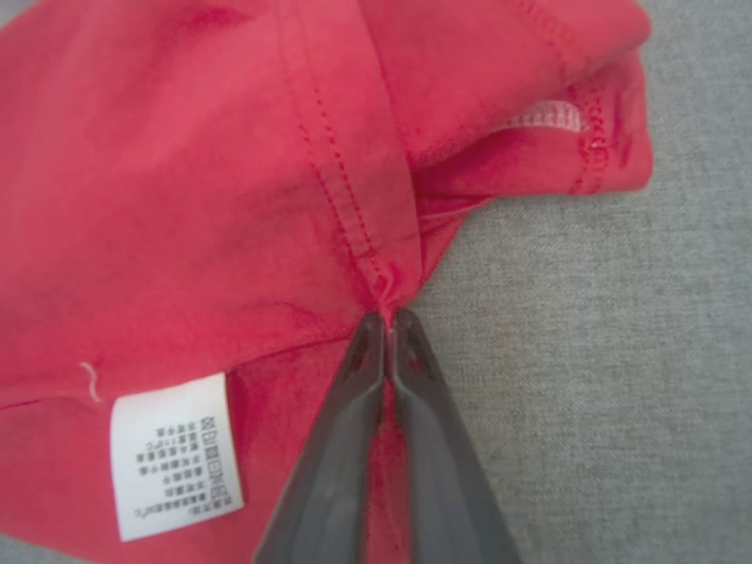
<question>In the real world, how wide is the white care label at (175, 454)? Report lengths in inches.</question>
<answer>1.2 inches, roughly.</answer>
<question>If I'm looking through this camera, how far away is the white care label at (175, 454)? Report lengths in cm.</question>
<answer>Depth: 9.4 centimetres.</answer>
